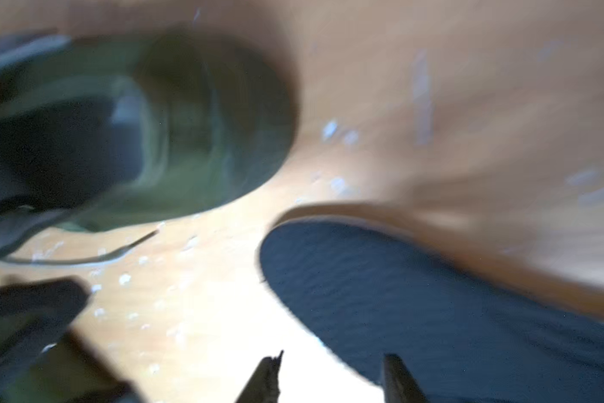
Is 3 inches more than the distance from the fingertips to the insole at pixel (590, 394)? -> no
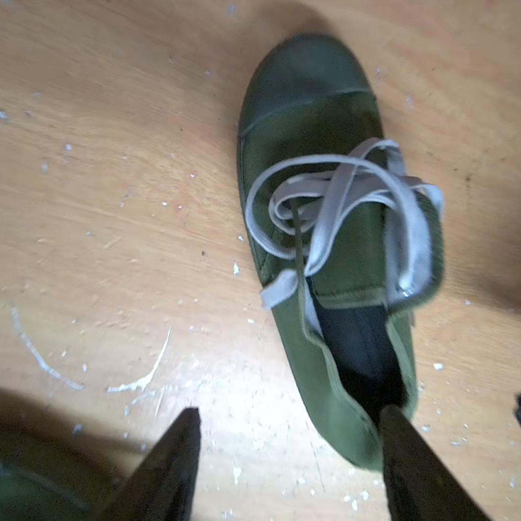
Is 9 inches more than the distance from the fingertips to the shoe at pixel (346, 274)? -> yes
